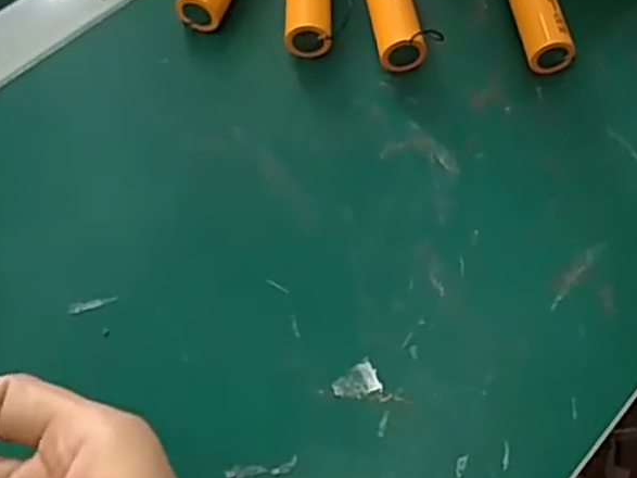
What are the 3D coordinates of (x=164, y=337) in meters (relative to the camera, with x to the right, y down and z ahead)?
(-0.060, 0.038, 0.310)

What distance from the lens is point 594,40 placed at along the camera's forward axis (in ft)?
1.243

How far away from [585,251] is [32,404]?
220 millimetres

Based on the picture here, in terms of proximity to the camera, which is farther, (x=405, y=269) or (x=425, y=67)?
(x=425, y=67)

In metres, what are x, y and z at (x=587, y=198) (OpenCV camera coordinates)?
(0.117, -0.018, 0.333)

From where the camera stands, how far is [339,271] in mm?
321

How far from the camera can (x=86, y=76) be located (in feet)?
1.227

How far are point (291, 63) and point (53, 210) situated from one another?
5.01 inches

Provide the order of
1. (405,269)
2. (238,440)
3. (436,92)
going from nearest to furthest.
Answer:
(238,440) < (405,269) < (436,92)

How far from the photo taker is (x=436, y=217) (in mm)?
332

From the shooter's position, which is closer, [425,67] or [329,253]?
[329,253]

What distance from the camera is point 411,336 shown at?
308 mm

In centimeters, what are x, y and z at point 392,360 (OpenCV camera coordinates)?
(2.9, 4.7, 30.4)

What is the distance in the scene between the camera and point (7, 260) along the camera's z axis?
0.327m

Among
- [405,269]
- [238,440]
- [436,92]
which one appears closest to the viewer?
[238,440]

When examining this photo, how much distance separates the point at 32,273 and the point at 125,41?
0.414 ft

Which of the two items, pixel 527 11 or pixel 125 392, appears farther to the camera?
pixel 527 11

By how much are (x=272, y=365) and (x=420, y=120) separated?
134 millimetres

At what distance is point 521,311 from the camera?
310mm

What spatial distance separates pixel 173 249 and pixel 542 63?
190mm

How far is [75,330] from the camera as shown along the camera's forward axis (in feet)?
1.027

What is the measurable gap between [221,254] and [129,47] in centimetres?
12.4

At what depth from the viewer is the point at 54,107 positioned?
1.205 feet
